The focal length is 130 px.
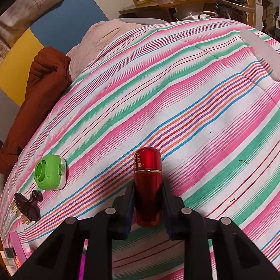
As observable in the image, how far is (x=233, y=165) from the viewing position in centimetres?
10.1

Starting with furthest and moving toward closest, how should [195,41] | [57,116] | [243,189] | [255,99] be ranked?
[57,116] > [195,41] > [255,99] > [243,189]

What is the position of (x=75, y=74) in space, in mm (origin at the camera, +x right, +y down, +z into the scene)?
(-218, -223, 371)

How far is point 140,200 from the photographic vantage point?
0.331ft

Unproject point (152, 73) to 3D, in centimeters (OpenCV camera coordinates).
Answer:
(1.9, -10.5, 18.8)

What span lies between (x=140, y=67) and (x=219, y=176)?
0.199 meters

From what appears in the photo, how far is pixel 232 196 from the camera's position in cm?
9.1

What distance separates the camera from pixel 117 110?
18.1cm

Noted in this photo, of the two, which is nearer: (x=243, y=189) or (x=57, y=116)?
(x=243, y=189)

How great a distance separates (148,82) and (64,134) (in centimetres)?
16.5

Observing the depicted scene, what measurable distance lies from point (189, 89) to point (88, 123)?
153mm

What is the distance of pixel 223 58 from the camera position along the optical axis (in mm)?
155

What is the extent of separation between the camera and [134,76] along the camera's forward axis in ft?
0.648

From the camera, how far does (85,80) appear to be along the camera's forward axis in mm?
253

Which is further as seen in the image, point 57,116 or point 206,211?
point 57,116

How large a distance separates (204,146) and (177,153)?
0.030m

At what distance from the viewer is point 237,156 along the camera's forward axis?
0.103 metres
